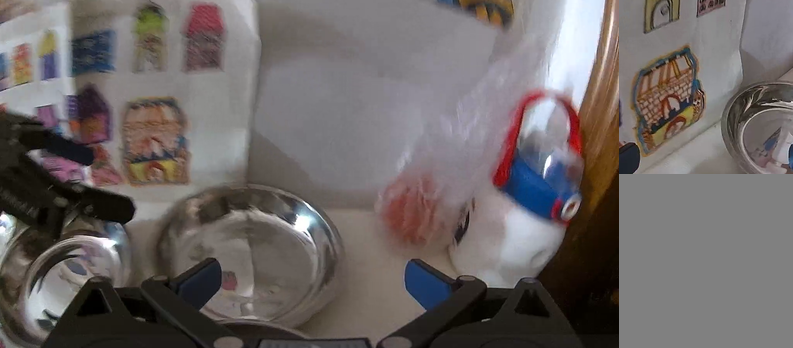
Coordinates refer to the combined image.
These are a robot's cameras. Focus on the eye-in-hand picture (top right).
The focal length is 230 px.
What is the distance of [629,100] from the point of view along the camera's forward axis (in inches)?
7.04

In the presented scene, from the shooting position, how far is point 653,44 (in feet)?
0.57

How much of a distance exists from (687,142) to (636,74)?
0.384ft

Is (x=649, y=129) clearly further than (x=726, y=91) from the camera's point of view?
No

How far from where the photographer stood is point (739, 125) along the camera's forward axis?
10.42 inches

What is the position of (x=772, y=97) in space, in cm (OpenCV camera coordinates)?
(8.6, 1.3, 28.8)

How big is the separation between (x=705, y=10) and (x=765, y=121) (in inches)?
5.96

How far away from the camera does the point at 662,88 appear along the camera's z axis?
0.20 meters

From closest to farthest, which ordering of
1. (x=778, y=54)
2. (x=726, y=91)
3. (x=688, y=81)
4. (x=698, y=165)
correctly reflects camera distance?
(x=688, y=81) < (x=698, y=165) < (x=726, y=91) < (x=778, y=54)

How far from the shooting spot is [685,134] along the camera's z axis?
0.815 ft

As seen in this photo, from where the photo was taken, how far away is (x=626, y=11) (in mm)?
141

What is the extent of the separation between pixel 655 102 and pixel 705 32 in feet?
0.25

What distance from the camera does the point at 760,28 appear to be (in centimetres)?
27.0

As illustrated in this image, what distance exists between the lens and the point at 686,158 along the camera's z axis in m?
0.25

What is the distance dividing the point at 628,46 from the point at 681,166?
0.471ft

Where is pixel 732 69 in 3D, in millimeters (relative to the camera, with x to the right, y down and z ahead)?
(30, -19, 260)

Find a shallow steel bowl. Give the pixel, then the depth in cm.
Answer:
[789,123], 26.6 cm

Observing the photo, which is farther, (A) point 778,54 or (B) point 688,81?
(A) point 778,54
